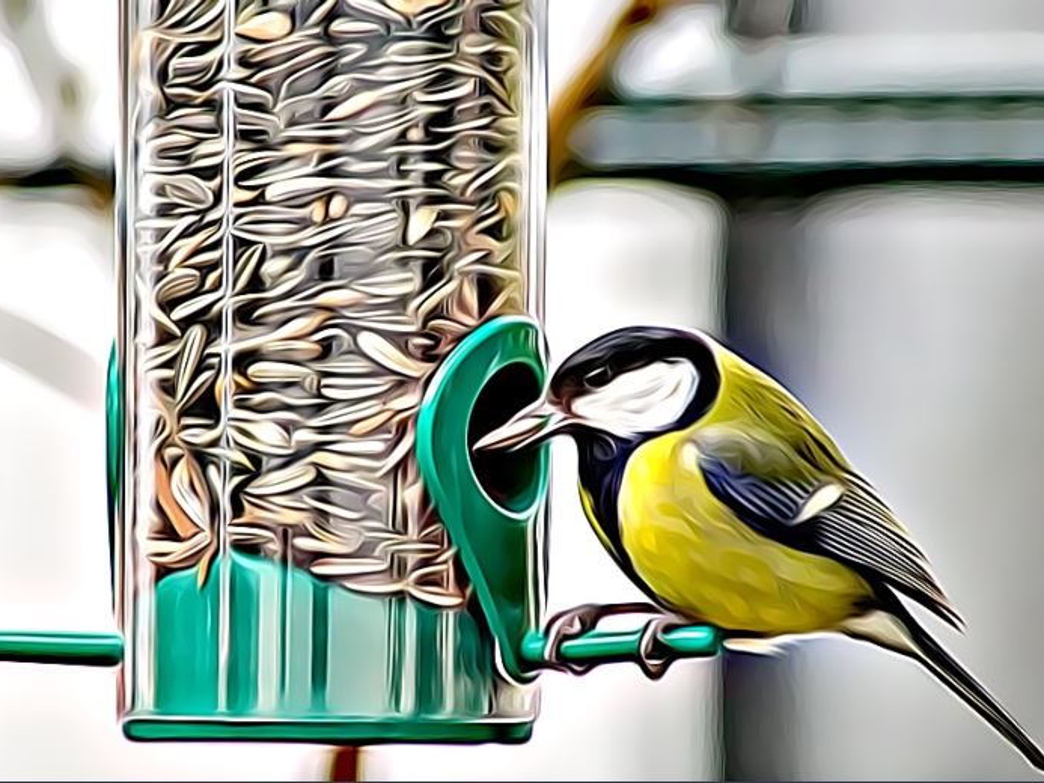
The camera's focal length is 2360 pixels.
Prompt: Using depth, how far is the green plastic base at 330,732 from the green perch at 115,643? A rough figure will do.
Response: It's about 5 centimeters.

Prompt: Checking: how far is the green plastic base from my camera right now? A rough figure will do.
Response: Roughly 46 centimeters.

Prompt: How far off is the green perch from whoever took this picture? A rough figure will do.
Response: Somewhere near 47 centimeters.

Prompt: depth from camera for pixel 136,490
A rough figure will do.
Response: Depth: 48 centimeters.

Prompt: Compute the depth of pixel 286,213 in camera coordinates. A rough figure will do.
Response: The camera is 46 centimeters from pixel 286,213.

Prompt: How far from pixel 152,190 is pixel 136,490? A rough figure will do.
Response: Best guess: 6 centimeters.

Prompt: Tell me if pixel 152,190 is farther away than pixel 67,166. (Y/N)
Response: N

